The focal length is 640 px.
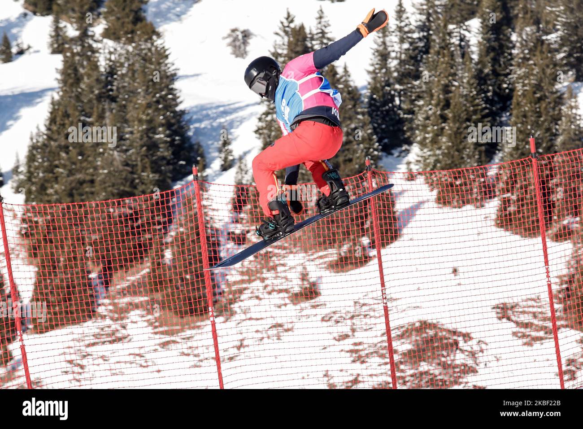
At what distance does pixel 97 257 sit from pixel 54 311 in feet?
7.43

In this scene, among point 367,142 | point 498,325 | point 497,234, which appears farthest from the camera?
point 367,142

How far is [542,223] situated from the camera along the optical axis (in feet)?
23.1

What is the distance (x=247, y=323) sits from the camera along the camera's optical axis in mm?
14516

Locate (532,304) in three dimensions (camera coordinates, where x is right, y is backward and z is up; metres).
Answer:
(5.28, -13.98, -1.96)

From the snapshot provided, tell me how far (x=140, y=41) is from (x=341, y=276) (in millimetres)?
19838

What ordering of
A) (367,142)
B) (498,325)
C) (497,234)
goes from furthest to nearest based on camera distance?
(367,142), (497,234), (498,325)

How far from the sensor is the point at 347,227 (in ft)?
52.0

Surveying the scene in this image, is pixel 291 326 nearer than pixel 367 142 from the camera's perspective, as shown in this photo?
Yes

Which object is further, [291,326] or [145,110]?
[145,110]

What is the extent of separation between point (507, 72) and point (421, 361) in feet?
70.5

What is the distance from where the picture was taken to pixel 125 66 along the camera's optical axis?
98.3 ft

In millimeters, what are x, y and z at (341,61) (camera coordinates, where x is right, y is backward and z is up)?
(3518, -44938, 10745)

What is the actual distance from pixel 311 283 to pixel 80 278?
15.5 feet

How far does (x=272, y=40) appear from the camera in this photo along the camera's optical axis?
49.0 m

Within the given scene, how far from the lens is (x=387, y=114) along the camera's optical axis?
29.9 meters

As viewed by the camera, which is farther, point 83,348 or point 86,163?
point 86,163

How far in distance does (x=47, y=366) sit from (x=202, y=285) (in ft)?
13.2

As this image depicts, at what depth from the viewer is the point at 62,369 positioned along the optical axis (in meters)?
13.3

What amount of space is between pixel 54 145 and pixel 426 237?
54.8ft

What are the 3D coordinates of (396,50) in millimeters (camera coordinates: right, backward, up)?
(5355, -32656, 8359)

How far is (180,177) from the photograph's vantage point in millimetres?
28250

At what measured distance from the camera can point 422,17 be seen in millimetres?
40125
